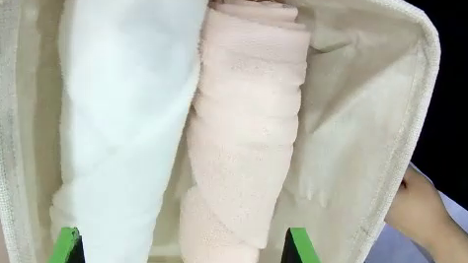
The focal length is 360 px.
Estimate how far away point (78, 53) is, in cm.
16.4
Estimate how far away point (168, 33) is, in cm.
16.6
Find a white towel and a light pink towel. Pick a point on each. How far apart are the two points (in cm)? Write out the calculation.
White towel: at (129, 22), depth ~ 15.7 cm
Light pink towel: at (243, 117), depth ~ 20.5 cm
Gap across the image ~ 7.1 cm
Depth gap = 20.5 - 15.7 = 4.8 cm
Straight-line distance = sqrt(gap across the image**2 + depth gap**2) = sqrt(7.1**2 + 4.8**2) = 8.6 cm
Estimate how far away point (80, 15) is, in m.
0.156
